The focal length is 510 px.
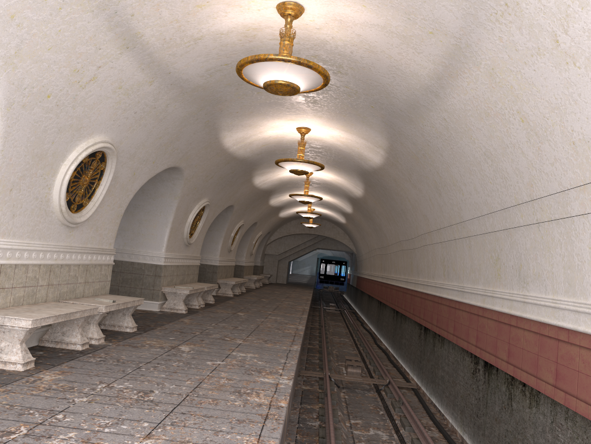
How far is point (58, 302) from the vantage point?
6.39 meters

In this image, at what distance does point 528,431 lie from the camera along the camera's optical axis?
544cm

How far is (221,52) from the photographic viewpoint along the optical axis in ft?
21.2

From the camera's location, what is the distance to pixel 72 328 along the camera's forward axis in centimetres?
620

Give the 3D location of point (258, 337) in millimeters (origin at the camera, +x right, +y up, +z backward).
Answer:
(-613, -1937, -8567)

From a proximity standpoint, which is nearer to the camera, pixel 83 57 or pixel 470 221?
pixel 83 57

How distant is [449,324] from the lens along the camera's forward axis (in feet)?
28.4

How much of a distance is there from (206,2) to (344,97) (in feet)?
10.6

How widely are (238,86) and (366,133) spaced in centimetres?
274

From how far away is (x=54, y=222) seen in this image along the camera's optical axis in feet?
20.6

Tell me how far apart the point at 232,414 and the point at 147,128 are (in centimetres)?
459

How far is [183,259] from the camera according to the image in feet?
41.0

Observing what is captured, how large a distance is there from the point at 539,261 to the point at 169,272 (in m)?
8.16

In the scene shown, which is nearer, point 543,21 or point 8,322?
point 543,21

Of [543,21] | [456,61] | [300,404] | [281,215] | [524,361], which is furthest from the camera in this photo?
[281,215]

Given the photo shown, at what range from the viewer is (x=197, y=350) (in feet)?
22.6

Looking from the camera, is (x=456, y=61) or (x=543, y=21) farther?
(x=456, y=61)

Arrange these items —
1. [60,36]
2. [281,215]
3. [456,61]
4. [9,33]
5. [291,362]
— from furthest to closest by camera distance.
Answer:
[281,215] → [291,362] → [456,61] → [60,36] → [9,33]

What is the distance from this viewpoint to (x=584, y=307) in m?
4.32

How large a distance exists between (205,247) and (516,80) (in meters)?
13.6

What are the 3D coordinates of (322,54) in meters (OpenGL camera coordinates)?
(0.35, 2.15, -6.60)

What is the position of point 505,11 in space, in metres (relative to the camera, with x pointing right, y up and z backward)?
(1.63, 1.63, -3.96)

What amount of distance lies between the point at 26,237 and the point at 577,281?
565cm
